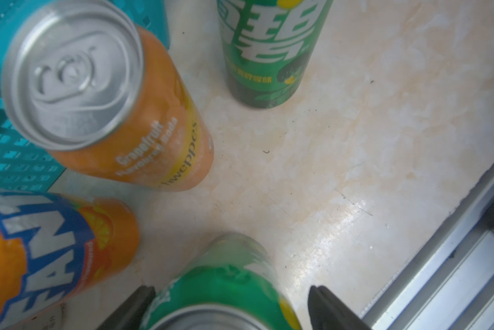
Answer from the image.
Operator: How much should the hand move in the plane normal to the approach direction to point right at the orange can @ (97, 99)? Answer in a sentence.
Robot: It's 4.2 centimetres left and 8.1 centimetres up in the gripper's frame.
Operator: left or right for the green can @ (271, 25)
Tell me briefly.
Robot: Right.
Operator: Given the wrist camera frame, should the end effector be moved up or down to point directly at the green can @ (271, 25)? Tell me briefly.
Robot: Up, in the camera frame.
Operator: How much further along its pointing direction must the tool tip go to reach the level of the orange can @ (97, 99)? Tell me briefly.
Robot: Approximately 0.5 centimetres.
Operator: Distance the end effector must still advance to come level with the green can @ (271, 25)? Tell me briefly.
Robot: Approx. 4.8 centimetres.
